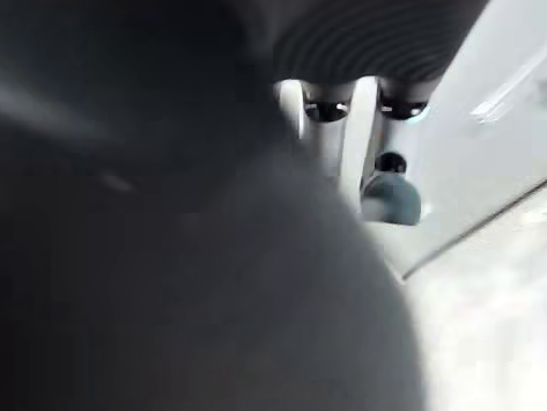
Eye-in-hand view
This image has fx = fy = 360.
Does the gap between the lens and pixel column 376, row 159 exceed 8 centimeters? Yes or no?

yes

Give me the depth of pixel column 431, row 79. A rough figure will do.

9 centimeters

How far from the camera would you say pixel column 404, row 54 is? A rough figure will do.

8 centimeters

How far does pixel column 280, row 87 lie from the point of view of this shot? A rough figure will do.

8 centimeters

